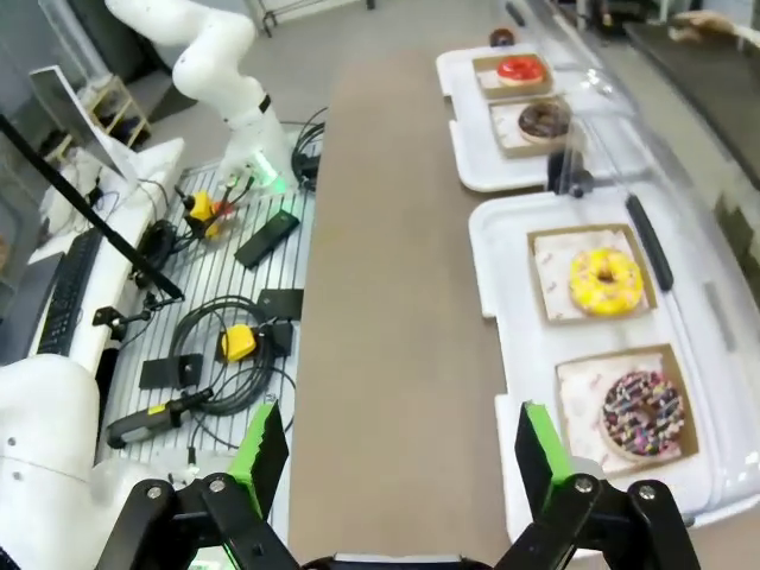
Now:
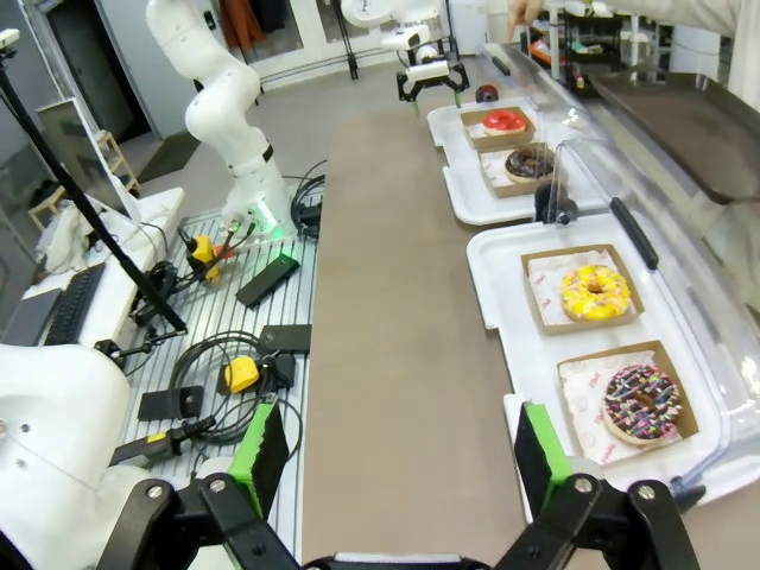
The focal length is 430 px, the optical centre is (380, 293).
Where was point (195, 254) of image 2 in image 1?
[192, 213]
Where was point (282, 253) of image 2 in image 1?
[281, 208]
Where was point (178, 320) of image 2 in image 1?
[174, 287]
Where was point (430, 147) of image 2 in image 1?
[438, 96]
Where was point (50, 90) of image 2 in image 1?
[53, 41]
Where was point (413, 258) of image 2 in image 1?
[412, 227]
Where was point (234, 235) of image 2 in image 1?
[233, 190]
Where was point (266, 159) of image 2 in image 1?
[263, 110]
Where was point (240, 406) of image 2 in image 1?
[238, 376]
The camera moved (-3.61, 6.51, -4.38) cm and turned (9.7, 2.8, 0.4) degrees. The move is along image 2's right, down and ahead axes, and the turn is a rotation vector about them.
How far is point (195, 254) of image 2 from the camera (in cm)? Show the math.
Match in image 1: (192, 213)
Lens distortion: too large to triangulate
Depth ~ 91.5 cm
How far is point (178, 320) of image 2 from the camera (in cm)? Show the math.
Match in image 1: (174, 287)
Lens distortion: too large to triangulate
Depth ~ 74.5 cm
